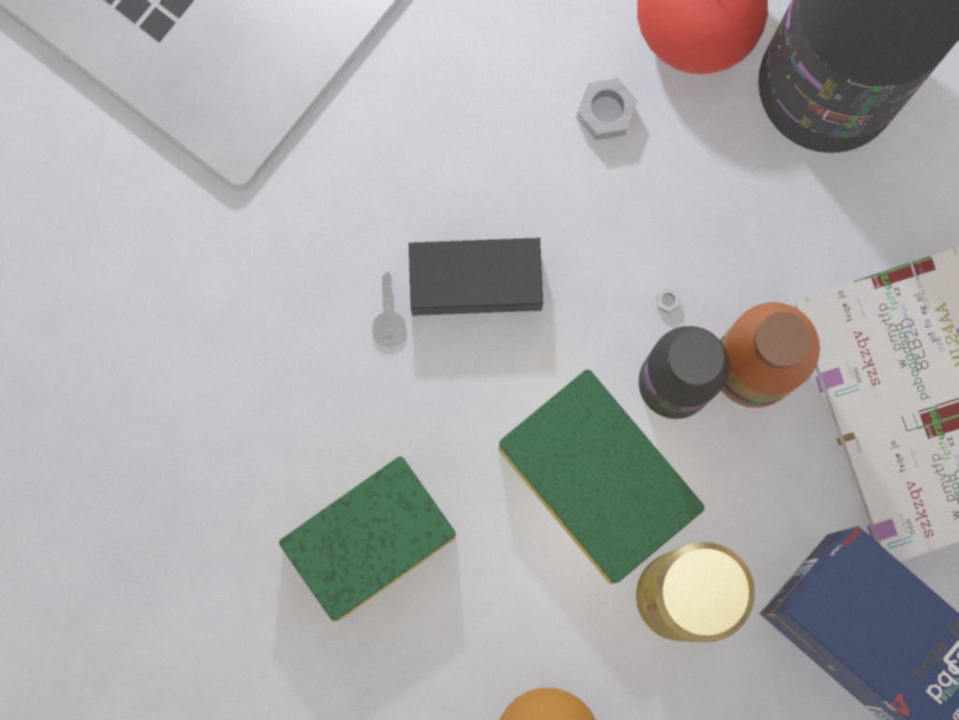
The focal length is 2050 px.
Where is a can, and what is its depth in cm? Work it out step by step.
Pixel: (696, 593)
Opposite edges: (695, 543), (695, 641)
Size in the image = 641 - 543 = 98 px
True size ~ 5.2 cm
Depth = focal length * true size / size in the image = 2050 * 5.2 / 98 = 108.8 cm
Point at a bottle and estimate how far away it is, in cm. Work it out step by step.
Pixel: (684, 372)
Opposite edges: (655, 345), (710, 399)
Size in the image = sqrt((710 - 655)**2 + (399 - 345)**2) = 77 px
True size ~ 4.3 cm
Depth = focal length * true size / size in the image = 2050 * 4.3 / 77 = 114.5 cm
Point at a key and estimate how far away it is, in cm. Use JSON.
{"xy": [389, 318], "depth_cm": 123.0}
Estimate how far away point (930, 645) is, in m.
1.111
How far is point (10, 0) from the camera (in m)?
1.246
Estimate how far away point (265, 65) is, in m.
1.241
